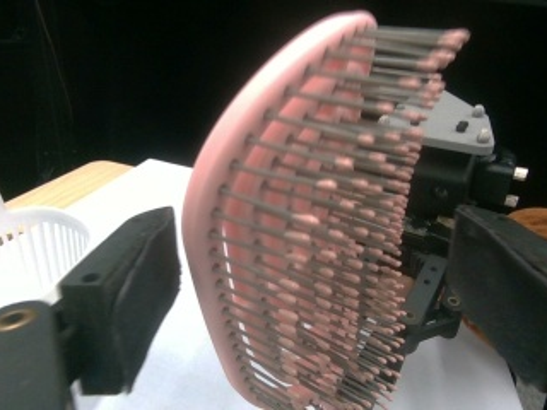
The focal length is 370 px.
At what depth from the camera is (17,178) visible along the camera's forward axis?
1.28 metres

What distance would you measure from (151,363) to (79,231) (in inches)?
4.42

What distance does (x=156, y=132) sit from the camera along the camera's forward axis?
1.33 m

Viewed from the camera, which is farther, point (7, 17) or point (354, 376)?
point (7, 17)

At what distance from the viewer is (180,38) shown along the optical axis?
45.61 inches

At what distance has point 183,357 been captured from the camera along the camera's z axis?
0.29m

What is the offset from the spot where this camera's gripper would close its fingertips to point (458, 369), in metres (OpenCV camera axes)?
(0.143, 0.131, 0.193)

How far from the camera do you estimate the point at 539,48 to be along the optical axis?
0.76 metres

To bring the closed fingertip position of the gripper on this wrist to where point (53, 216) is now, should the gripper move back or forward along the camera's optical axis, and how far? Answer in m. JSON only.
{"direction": "forward", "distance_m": 0.165}

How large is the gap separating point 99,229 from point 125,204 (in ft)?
0.21

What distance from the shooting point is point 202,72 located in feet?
3.87

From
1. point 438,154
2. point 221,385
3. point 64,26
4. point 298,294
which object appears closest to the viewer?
point 298,294

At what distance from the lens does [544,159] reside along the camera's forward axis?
32.63 inches

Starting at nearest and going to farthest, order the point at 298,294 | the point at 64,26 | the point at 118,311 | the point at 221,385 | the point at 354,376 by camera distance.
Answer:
the point at 118,311 < the point at 298,294 < the point at 354,376 < the point at 221,385 < the point at 64,26

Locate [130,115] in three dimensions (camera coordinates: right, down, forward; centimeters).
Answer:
(-51.4, -32.4, 133.4)

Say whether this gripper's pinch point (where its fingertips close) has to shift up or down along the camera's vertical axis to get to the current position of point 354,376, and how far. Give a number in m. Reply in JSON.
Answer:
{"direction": "down", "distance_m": 0.049}

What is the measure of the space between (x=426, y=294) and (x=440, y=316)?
0.01m

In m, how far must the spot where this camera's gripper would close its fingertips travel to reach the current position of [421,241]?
0.10

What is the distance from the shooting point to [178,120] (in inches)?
50.44

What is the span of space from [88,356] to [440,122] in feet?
0.58

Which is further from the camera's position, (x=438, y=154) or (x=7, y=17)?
(x=7, y=17)

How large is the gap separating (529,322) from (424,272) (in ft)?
0.37

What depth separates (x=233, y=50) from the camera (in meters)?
1.12

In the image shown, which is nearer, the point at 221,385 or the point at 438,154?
the point at 438,154

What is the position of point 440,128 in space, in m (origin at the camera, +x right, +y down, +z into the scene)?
(0.080, -0.037, 0.177)

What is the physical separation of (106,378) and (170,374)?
22.7 cm

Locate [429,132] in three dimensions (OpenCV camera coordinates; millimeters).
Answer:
(75, -35, 176)
